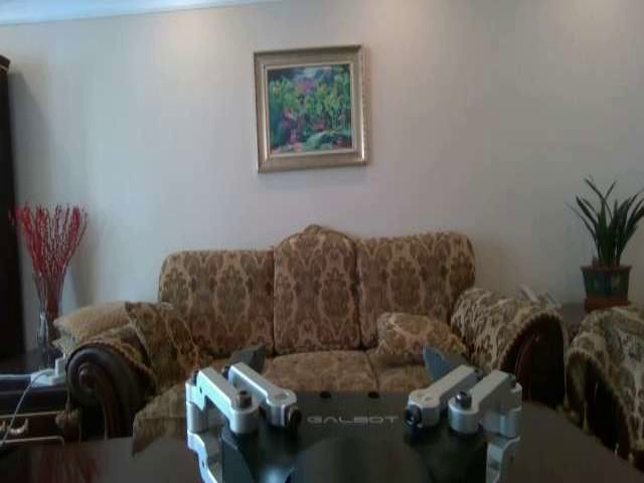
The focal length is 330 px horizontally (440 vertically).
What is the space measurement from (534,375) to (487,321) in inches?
10.12

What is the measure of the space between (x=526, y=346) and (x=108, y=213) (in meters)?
2.69

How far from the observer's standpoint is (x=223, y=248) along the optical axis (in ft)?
7.75

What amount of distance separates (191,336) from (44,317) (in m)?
1.15

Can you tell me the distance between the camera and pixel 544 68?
2.34m

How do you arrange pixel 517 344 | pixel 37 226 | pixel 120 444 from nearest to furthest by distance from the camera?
pixel 120 444 < pixel 517 344 < pixel 37 226

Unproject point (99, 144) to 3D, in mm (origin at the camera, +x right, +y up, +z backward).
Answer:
(-1659, 568, -2362)

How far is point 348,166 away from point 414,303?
2.867 ft

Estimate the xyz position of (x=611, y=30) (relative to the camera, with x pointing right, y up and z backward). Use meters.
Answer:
(2.051, 1.174, -2.345)

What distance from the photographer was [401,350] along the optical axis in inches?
63.33

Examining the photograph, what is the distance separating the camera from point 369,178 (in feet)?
7.76

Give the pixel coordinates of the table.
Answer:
(91, 471)

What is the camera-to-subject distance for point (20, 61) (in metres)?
2.36

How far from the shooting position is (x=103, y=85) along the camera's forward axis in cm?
235.9

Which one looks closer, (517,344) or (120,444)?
(120,444)

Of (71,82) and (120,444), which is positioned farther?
(71,82)

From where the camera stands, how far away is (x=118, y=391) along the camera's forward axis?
146.6cm

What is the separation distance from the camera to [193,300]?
2.04 metres
